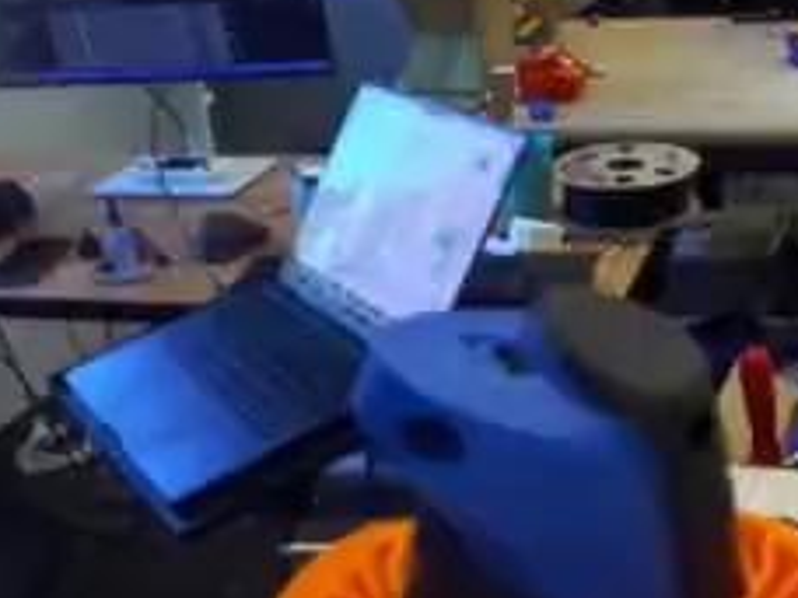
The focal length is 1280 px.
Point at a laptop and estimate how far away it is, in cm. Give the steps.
Position in the image: (211, 400)
Edge pixels: (134, 482), (499, 130)
Apparent span = √((499 − 134)² + (482 − 130)²) = 507 px
Physical span ≈ 41.8 cm
Distance = focal length × physical span / apparent span = 1280 × 41.8 / 507 = 105.5 cm
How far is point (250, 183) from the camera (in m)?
1.906
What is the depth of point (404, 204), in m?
1.156
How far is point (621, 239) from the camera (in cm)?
157.9
